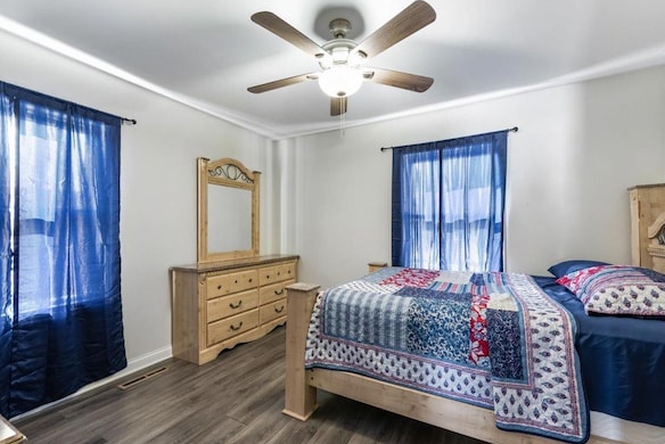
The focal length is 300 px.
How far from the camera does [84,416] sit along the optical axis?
1968mm

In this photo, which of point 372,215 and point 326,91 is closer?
point 326,91

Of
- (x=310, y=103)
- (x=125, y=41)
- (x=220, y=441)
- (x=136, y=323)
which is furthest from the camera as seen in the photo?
(x=310, y=103)

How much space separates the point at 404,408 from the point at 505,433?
1.64 ft

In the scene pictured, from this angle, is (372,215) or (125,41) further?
(372,215)

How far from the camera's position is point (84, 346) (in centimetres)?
225

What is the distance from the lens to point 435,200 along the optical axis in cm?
325

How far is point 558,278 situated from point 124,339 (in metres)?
3.67

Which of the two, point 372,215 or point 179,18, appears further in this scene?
point 372,215

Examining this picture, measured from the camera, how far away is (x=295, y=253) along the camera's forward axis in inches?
168

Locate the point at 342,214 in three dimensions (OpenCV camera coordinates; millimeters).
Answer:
(123, -94, 3913)

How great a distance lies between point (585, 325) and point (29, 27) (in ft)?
12.2

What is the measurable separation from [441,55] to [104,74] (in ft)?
8.99

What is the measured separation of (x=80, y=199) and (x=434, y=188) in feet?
10.5

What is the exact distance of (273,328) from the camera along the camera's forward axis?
3.64 metres

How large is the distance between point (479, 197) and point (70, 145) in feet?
11.6

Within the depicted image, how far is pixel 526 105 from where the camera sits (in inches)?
115

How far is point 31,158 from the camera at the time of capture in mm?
2028

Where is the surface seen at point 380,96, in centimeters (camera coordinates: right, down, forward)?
(48, -126, 303)

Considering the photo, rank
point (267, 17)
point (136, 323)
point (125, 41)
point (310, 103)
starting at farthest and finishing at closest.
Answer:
point (310, 103) > point (136, 323) > point (125, 41) > point (267, 17)

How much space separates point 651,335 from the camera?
134 centimetres

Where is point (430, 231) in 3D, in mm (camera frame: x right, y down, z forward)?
(1069, 107, 3280)

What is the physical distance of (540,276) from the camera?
2.82 m
